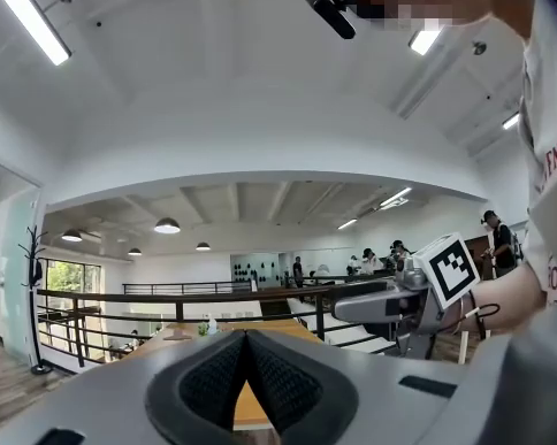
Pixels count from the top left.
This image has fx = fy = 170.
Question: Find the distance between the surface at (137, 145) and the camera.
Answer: 163.1 centimetres

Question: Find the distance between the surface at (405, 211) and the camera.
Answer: 547.4 centimetres

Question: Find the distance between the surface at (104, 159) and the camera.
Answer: 150.5 centimetres

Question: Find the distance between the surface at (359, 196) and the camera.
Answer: 575.9 centimetres

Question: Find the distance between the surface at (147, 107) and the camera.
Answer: 182.3 centimetres

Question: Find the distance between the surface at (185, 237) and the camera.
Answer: 672.6 centimetres

